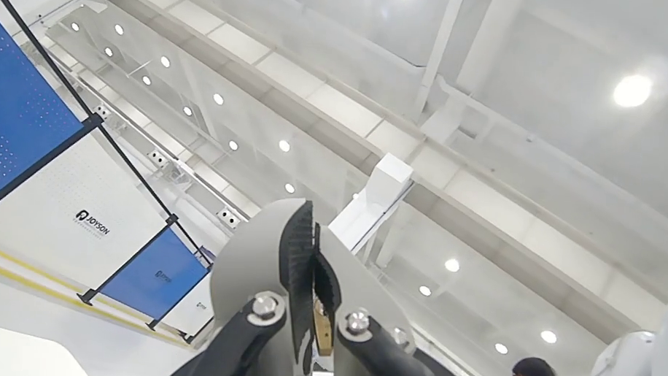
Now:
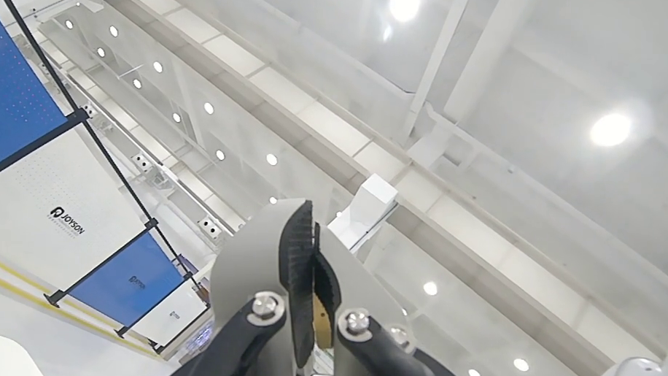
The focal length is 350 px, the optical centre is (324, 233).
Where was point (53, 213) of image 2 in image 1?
[78, 216]
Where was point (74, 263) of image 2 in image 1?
[102, 263]
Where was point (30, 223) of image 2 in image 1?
[58, 228]
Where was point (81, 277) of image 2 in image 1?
[110, 275]
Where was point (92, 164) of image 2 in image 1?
[110, 166]
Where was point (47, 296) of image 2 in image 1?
[80, 296]
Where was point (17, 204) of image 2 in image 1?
[43, 209]
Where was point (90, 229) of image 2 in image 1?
[115, 229]
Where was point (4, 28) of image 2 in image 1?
[11, 38]
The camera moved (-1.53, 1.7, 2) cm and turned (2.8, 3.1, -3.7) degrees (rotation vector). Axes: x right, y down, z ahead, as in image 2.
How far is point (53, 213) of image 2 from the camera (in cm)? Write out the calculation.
Same point in image 1: (78, 216)
Lens distortion: too large to triangulate
Depth ≈ 250.9 cm
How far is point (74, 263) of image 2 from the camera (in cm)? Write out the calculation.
Same point in image 1: (102, 263)
Lens distortion: small
Without the rotation = (102, 263) rotated by (-2.8, -3.1, 3.7) degrees = (71, 266)
Shift in x = 71 - 74 = -3 px, too small to triangulate
Depth ≈ 300.3 cm
